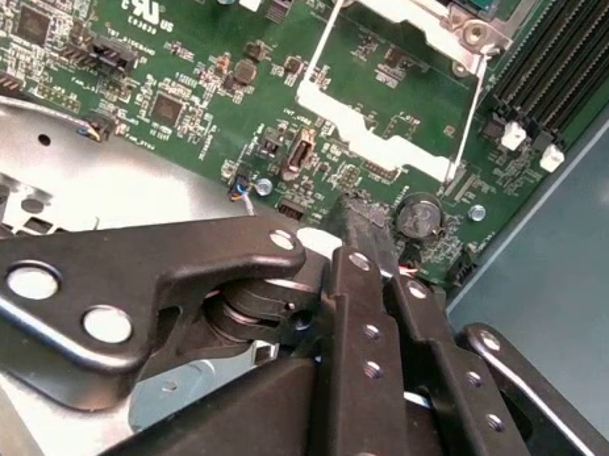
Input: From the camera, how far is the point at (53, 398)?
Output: 6.8 cm.
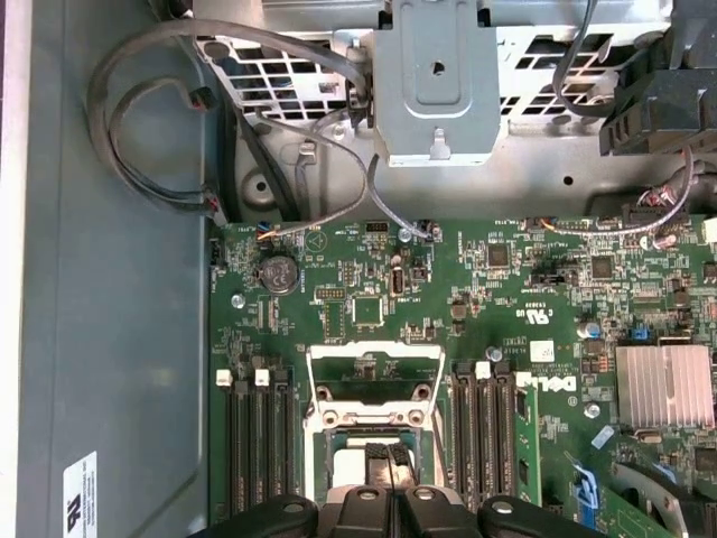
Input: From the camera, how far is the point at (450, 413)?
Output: 24.3 cm.
